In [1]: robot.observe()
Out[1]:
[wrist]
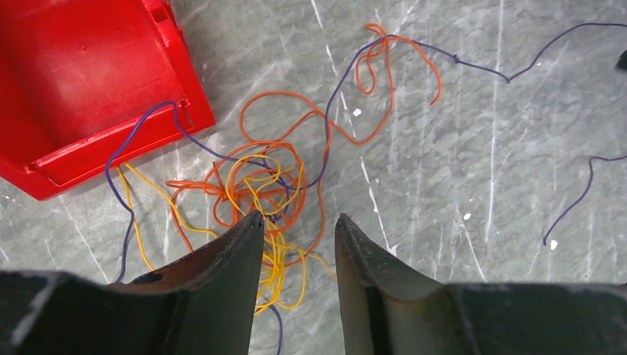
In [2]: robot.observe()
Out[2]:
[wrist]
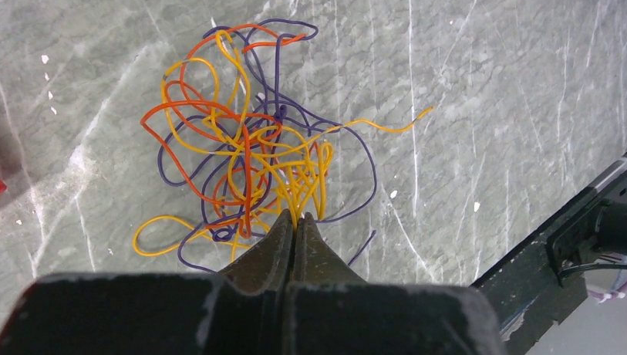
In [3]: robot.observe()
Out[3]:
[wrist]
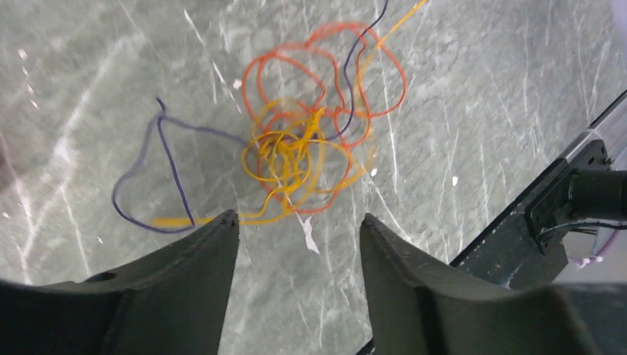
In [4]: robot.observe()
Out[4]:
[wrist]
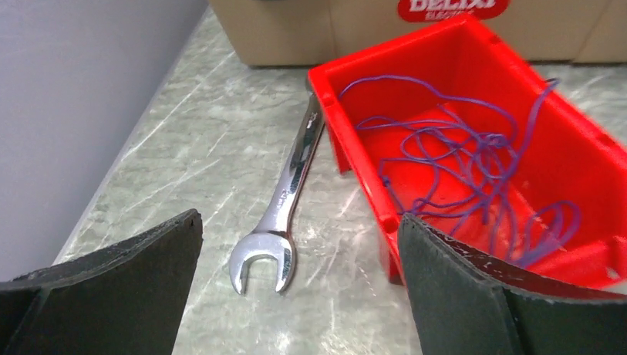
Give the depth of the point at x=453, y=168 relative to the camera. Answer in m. 0.252
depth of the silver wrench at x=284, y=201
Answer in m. 0.260
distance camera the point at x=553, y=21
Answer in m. 0.247
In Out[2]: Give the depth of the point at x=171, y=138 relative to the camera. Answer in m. 0.220
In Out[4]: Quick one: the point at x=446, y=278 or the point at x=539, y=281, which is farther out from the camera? point at x=446, y=278
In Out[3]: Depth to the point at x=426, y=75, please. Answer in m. 0.337
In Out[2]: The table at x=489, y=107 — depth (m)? 0.340
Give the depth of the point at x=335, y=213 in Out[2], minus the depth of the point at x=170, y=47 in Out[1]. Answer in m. 0.094
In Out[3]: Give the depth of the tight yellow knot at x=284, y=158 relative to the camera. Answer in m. 0.269
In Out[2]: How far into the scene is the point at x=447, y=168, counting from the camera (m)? 0.321
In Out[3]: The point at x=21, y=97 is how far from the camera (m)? 0.195
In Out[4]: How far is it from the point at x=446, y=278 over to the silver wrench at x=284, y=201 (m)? 0.177
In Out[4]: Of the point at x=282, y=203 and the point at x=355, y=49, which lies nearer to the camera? point at x=282, y=203
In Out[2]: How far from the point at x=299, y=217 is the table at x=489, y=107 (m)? 0.291
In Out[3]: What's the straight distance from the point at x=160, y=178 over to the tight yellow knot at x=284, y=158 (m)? 0.093
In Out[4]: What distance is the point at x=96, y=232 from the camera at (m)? 0.287
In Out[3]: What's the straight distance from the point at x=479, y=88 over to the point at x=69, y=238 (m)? 0.402
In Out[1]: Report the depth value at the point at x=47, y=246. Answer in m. 0.231
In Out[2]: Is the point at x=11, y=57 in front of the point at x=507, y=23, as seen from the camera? Yep.
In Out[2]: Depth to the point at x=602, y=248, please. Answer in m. 0.408
